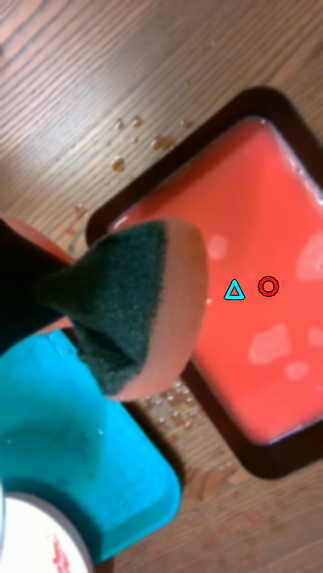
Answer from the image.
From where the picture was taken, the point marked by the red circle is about 10.1 inches away.
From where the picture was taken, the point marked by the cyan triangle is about 10.3 inches away.
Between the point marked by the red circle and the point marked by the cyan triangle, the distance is 1.2 inches.
